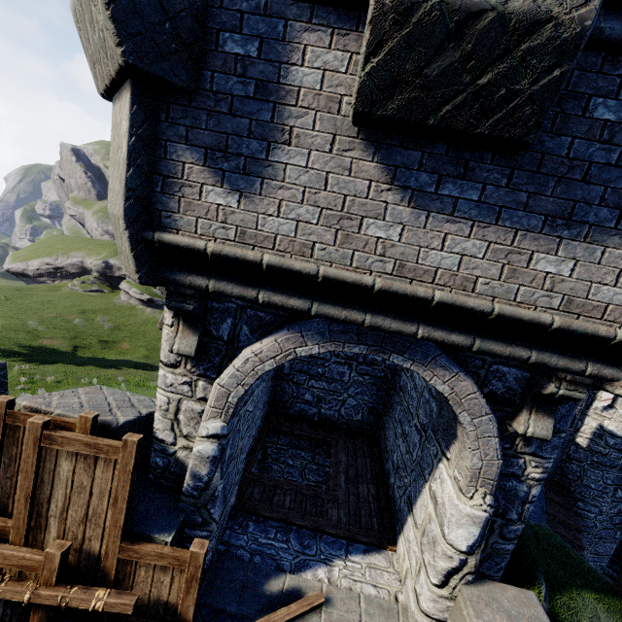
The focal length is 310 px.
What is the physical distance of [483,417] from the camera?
3.29 m

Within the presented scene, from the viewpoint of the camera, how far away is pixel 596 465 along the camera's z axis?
13.7m

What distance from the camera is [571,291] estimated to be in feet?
8.91

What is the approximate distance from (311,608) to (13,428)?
167 inches

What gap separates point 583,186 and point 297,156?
7.76 feet

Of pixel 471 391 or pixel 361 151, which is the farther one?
pixel 471 391

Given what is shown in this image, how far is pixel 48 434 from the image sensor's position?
3.33 meters

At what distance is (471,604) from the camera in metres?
3.54

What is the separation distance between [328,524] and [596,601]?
168 inches

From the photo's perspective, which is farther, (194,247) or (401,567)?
(401,567)

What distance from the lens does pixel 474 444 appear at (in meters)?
3.37

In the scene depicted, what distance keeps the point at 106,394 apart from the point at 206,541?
2.65m

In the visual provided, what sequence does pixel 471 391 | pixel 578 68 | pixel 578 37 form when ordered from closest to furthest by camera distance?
pixel 578 37 < pixel 578 68 < pixel 471 391

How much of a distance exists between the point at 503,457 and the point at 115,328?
49.7 meters

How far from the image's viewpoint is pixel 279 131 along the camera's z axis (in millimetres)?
2678

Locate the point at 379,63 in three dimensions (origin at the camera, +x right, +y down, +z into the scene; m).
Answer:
(0.48, -1.72, 2.16)

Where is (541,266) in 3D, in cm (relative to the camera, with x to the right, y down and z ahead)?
(200, -38, 270)

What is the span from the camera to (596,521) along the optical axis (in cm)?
1413

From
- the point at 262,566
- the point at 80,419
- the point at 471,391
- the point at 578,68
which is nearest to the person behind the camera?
the point at 578,68

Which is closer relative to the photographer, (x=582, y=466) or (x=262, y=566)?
(x=262, y=566)

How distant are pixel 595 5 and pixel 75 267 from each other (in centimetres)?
7085

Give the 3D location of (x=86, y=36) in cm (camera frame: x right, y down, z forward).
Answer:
(-204, -250, 283)

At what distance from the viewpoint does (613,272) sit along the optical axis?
2.65m
